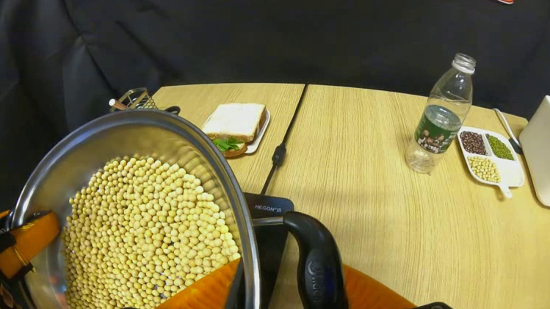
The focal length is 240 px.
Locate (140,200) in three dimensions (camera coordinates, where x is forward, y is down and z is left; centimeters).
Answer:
(19.4, 4.9, 12.8)

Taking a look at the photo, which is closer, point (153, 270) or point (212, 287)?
point (212, 287)

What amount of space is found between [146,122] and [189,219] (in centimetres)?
10.0

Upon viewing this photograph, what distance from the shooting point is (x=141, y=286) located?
5.71 inches

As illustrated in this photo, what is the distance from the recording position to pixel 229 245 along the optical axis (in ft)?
0.532

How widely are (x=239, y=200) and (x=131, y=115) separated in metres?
0.140

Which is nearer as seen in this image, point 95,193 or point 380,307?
point 380,307

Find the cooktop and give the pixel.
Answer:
[272, 257]

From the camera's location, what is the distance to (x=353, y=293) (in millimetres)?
92

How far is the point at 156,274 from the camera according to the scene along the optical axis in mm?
151

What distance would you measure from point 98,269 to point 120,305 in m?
0.047

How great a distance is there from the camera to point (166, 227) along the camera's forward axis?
17.8cm

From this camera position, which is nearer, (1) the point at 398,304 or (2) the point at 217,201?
(1) the point at 398,304

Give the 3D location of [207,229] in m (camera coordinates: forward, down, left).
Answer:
(0.175, 0.068, 0.055)

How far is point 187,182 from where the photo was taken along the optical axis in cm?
20.2

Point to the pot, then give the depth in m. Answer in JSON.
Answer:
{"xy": [131, 222], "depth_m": 0.182}

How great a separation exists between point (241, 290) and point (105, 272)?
0.160m

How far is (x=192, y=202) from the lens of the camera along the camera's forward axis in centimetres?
19.2

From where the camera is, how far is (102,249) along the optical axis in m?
0.166
